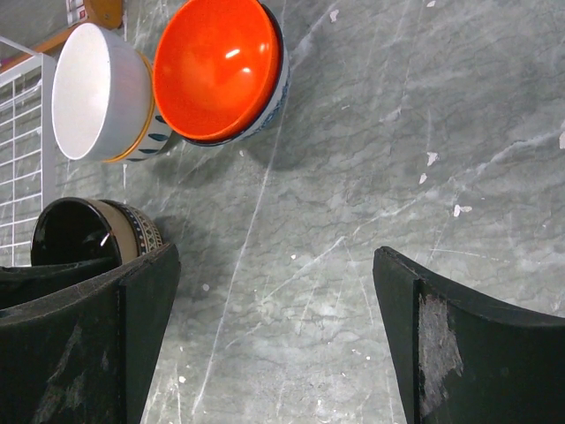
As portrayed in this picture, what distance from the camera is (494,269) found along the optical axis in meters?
0.224

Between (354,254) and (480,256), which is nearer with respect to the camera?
(480,256)

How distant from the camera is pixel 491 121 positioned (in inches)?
9.11

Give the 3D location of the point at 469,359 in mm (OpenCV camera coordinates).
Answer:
(39, 33, 75)

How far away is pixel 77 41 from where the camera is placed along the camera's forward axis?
307 millimetres

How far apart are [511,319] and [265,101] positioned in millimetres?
211

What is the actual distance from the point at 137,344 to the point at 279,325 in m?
0.200

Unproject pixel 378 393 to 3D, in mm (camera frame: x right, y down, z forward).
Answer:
(65, 134, 252)

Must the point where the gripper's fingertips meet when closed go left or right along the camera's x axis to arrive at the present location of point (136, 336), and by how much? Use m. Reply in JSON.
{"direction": "left", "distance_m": 0.043}

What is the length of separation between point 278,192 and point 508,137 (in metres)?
0.174

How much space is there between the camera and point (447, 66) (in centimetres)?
24.6

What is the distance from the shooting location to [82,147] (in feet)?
0.998

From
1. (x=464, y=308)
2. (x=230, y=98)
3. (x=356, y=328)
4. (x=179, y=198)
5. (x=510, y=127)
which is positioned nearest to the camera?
(x=464, y=308)

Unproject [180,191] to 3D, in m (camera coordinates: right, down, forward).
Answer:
(-0.111, -0.019, 0.354)

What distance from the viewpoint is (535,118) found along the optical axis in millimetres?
220

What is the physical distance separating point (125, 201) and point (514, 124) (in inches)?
14.73

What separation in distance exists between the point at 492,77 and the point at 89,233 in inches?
14.44

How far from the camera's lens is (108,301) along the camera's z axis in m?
0.087

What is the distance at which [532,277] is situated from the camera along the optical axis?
0.215 metres

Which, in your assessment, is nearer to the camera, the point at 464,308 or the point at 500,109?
the point at 464,308

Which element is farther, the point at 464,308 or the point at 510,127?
the point at 510,127

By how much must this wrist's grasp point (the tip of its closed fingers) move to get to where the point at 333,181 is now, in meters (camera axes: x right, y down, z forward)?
(0.038, -0.039, 0.129)

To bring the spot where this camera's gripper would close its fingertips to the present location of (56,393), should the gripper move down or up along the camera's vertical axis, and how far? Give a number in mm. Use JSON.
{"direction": "down", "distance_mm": 20}

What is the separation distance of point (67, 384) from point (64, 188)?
0.451m

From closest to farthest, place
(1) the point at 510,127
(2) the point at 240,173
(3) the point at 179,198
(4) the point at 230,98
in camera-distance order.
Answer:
(1) the point at 510,127
(4) the point at 230,98
(2) the point at 240,173
(3) the point at 179,198

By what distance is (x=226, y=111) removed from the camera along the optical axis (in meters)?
0.286

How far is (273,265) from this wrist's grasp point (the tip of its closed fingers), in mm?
153
